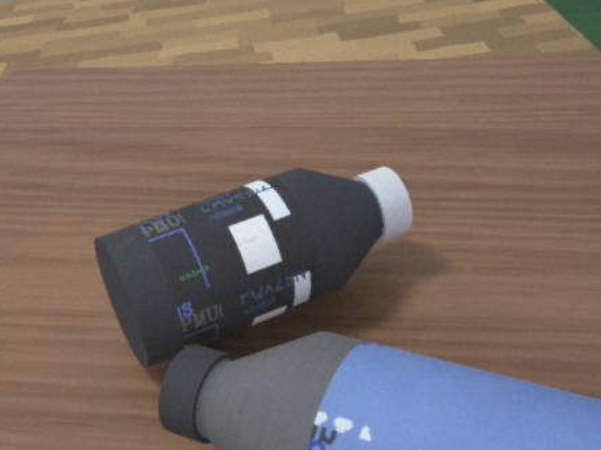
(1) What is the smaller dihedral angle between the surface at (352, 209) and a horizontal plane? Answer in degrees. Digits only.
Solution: 55
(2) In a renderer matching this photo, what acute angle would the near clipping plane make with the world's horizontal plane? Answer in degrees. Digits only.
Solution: 57
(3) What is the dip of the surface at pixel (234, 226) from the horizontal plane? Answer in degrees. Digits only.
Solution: 27
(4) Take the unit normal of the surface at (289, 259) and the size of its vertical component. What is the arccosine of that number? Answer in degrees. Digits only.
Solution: 69
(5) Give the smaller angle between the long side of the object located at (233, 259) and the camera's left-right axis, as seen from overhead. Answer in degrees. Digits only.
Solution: 28
